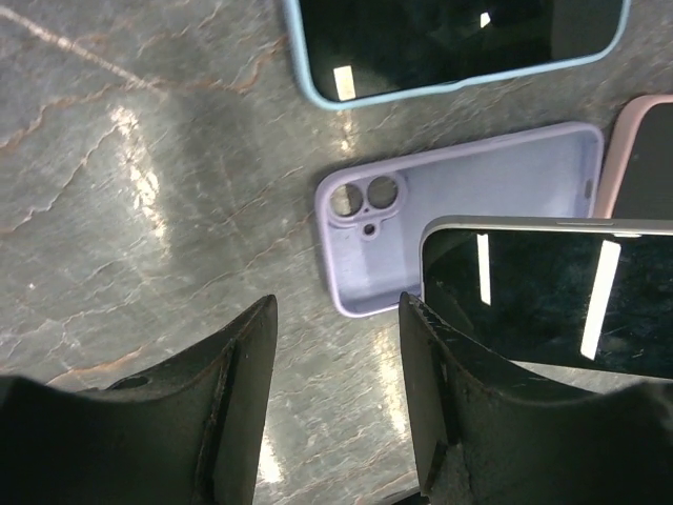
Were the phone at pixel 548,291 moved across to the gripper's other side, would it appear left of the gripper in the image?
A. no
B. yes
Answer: B
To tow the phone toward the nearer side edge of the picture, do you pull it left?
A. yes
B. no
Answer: B
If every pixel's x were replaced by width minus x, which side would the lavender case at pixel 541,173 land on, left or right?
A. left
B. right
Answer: A
